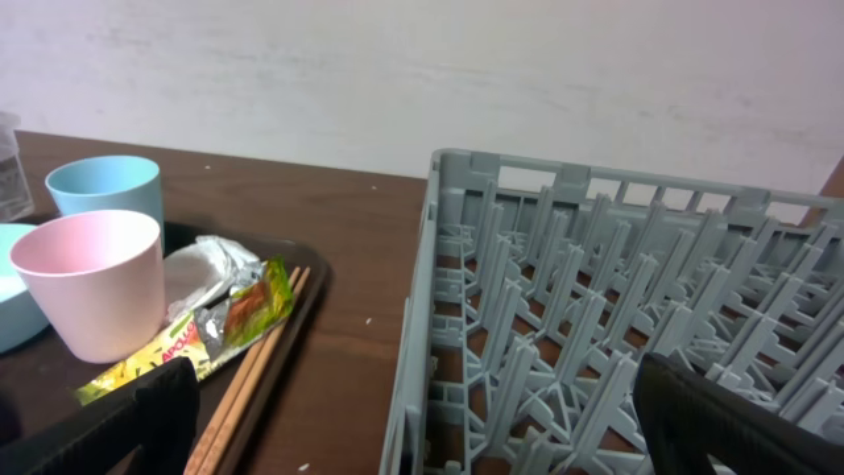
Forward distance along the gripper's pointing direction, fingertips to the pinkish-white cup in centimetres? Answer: 18.4 cm
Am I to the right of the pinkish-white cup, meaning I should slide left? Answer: yes
